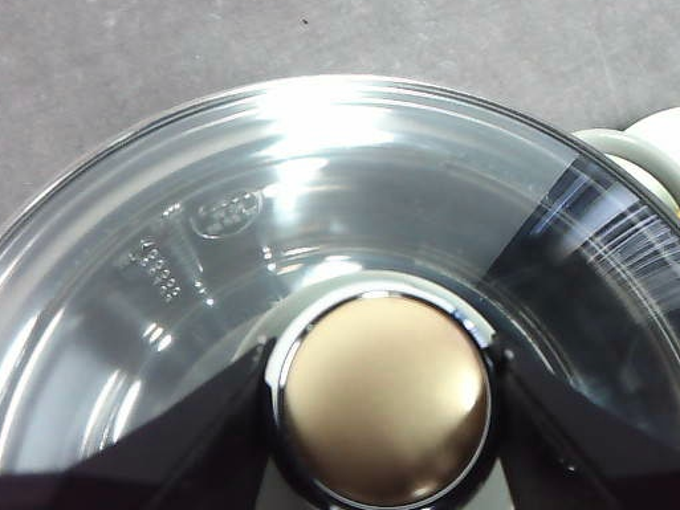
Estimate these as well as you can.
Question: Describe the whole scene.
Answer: A clear, round glass lid with a shiny gold-coloured knob ringed in silver fills most of the view, with bright reflections across it. It rests above a plain grey surface, and dark gripper parts show near the bottom on both sides of the knob. Part of a pale, curved object is visible at the right edge.

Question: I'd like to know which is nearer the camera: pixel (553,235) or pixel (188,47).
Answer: Pixel (553,235)

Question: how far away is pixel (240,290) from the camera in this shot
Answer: 23.5 centimeters

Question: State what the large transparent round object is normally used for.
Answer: It looks like a pot lid, which is normally used to cover cookware while food cooks.

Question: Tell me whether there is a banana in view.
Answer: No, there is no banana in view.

